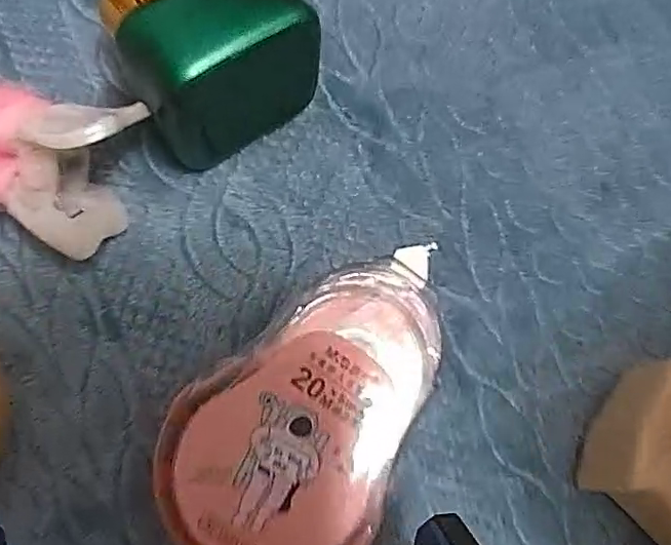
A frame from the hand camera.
What depth would a depth sensor at the camera report for the spot at column 591, row 158? Answer: roughly 6.2 in
is the spot at column 293, row 473 behind the spot at column 575, row 470 depth-wise
Answer yes or no. Answer: no
As seen in the photo, which lies farther from the camera: the spot at column 633, row 203 or the spot at column 198, row 155? Answer: the spot at column 633, row 203
distance camera the spot at column 577, row 526 Answer: roughly 5.3 in
